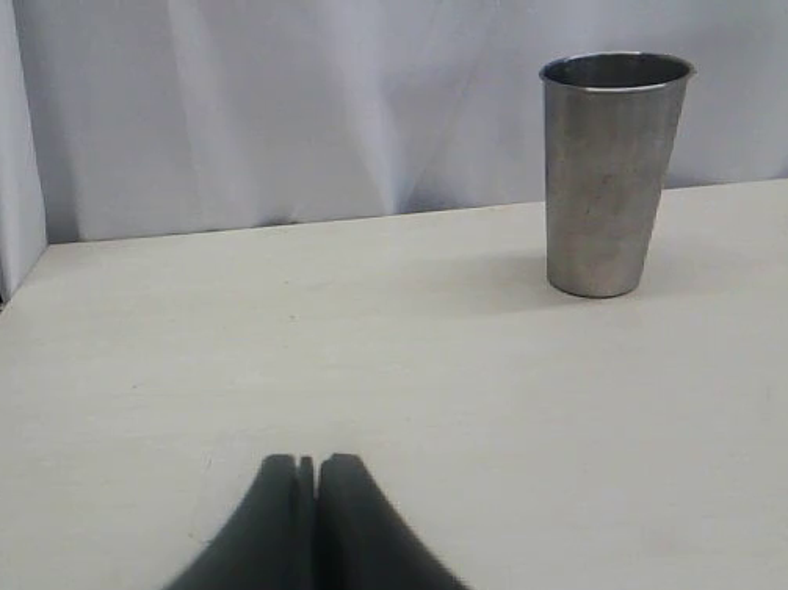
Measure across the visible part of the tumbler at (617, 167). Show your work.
Real span ≈ 16.4 cm
Opposite edges: (617, 52), (617, 296)
Span in pixels = 296 − 52 = 244 px
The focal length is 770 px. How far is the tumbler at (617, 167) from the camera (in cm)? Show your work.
Depth = focal length × real span / span in pixels = 770 × 16.4 / 244 = 51.8 cm
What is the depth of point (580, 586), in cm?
32.7
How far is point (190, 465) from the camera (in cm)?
42.0
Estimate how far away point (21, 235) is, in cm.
66.2
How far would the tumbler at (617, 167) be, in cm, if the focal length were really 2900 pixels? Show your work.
Depth = focal length × real span / span in pixels = 2900 × 16.4 / 244 = 194.9 cm
